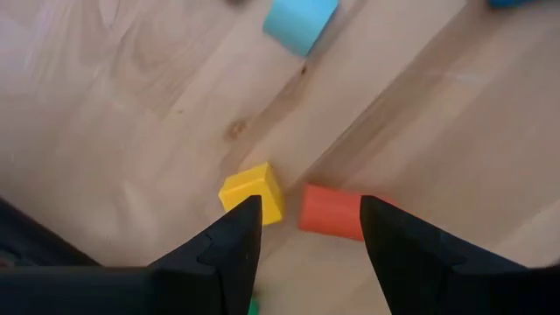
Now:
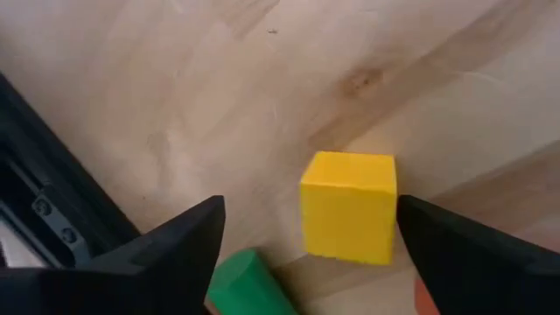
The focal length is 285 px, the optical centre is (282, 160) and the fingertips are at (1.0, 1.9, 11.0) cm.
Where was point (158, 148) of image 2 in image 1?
[117, 201]
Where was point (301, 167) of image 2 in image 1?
[218, 186]
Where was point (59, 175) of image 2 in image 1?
[36, 244]
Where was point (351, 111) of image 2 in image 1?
[236, 146]
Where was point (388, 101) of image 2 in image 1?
[254, 136]
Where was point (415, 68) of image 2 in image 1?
[261, 117]
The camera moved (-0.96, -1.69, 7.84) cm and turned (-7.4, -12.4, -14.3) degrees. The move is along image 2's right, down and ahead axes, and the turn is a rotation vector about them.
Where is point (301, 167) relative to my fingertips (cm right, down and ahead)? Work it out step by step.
Match in image 1: (218, 186)
Lens distortion: small
Without the rotation = (218, 186) rotated by (7.4, 12.4, 14.3) degrees = (280, 141)
Shift in y = 141 - 167 = -26 px
Pixels from centre = 141 - 160 = -19 px
Depth = (focal length * move down - pixels from centre * move ahead) / shift = (285 * (-1.69) - (-19) * 7.84) / (-26) = (-481.65 - (-148.96)) / (-26) = -332.69 / (-26) = 12.8 cm
Right of the camera = (x - centre x) * depth / focal length = (301 - 282) * 12.8 / 285 = 0.9 cm
Down from the camera = (y - centre y) * depth / focal length = (167 - 160) * 12.8 / 285 = 0.3 cm
Offset = (right, down, depth) - fingertips = (0.9, 0.3, 12.8) - (1.0, 1.9, 11.0) = (-0.1, -1.6, 1.8) cm
Is that point where the fingertips would close? no
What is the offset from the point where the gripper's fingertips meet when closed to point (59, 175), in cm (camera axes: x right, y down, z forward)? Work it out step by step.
Match in image 1: (36, 244)
Lens distortion: small
Without the rotation = (36, 244) rotated by (7.4, 12.4, 14.3) degrees = (124, 151)
Shift in x = 124 - 59 = 65 px
Pixels from centre = 124 - 282 = -158 px
Depth = (focal length * move right - pixels from centre * move ahead) / shift = (285 * (-0.96) - (-158) * 7.84) / 65 = (-273.6 - (-1238.72)) / 65 = 965.12 / 65 = 14.8 cm
Right of the camera = (x - centre x) * depth / focal length = (59 - 282) * 14.8 / 285 = -11.6 cm
Down from the camera = (y - centre y) * depth / focal length = (175 - 160) * 14.8 / 285 = 0.8 cm
Offset = (right, down, depth) - fingertips = (-11.6, 0.8, 14.8) - (1.0, 1.9, 11.0) = (-12.6, -1.1, 3.8) cm
Is that point where the fingertips would close? no
